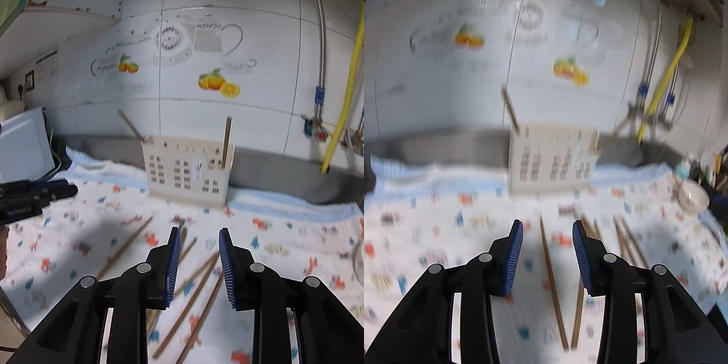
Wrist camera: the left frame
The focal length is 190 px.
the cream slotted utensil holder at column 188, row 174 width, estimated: 18.7 cm.
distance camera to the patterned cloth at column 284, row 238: 35.7 cm.
